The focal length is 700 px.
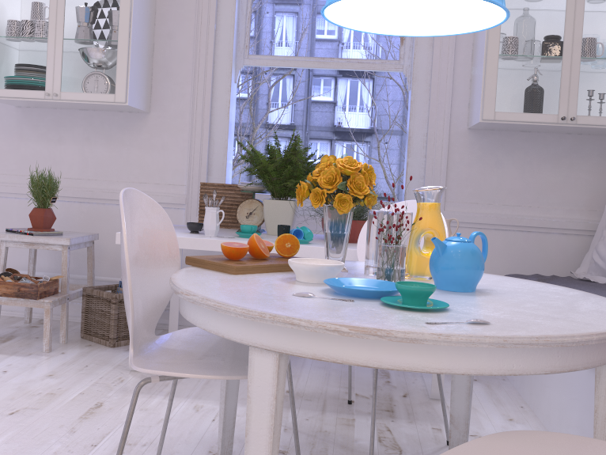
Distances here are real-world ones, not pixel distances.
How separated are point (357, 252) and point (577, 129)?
1539 mm

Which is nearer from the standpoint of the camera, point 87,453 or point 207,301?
point 207,301

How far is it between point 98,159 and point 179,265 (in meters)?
2.29

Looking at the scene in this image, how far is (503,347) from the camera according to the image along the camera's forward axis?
1.28 metres

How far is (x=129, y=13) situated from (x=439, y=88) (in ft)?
5.62

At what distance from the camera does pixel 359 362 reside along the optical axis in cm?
130

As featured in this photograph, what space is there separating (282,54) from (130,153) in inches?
41.9

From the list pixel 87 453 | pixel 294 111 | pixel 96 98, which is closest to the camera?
pixel 87 453

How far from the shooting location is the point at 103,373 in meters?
3.06

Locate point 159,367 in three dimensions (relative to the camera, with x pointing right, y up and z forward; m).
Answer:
(-0.33, -0.32, 1.61)

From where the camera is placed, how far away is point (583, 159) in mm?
3831

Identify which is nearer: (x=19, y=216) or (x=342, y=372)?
(x=342, y=372)

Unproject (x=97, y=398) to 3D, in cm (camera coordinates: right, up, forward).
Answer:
(-80, -66, 272)

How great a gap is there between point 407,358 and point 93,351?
247cm

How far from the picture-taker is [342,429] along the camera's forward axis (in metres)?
2.58

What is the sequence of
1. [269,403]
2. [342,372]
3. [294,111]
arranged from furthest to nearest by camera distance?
[294,111], [342,372], [269,403]

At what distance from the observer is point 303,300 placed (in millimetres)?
1518

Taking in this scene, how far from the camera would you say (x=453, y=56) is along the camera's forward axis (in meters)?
3.83

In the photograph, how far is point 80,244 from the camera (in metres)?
3.67

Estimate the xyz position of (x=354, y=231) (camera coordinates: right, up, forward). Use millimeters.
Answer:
(232, -17, 3219)

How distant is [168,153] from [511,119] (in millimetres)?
1879

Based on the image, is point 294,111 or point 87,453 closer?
point 87,453

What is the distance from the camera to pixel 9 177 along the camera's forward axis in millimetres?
4094
